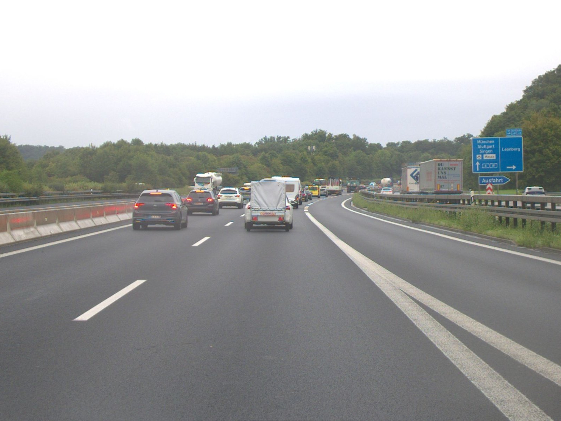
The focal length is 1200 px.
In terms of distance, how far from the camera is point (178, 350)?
11.3m

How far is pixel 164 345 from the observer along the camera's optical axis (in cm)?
1178

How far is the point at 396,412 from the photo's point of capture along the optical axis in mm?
8172

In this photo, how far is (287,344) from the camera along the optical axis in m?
11.9

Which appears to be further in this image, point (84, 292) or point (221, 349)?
point (84, 292)

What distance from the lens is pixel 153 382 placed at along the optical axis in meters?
9.52

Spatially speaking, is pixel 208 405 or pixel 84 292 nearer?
pixel 208 405

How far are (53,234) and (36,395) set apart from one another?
27334mm

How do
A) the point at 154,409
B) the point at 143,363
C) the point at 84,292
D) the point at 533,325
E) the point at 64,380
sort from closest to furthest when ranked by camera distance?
the point at 154,409
the point at 64,380
the point at 143,363
the point at 533,325
the point at 84,292

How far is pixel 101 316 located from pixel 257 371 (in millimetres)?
4524

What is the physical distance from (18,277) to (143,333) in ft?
27.0

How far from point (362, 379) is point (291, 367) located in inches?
35.3

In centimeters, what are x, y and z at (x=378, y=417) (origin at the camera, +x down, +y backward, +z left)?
(138, -808, -66)

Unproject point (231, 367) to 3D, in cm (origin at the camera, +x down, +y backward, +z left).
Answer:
(132, -1024, 42)

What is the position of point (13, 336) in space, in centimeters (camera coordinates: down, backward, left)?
(129, -1242, 275)

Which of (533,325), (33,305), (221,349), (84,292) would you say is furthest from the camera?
(84,292)

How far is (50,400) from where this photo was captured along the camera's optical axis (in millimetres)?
8558

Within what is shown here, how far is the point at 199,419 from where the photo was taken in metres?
7.98

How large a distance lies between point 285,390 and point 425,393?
42.0 inches

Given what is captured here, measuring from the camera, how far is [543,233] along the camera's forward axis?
3474 centimetres

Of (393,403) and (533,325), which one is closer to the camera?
(393,403)

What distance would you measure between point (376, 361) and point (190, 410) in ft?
8.98

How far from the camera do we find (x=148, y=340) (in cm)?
1193
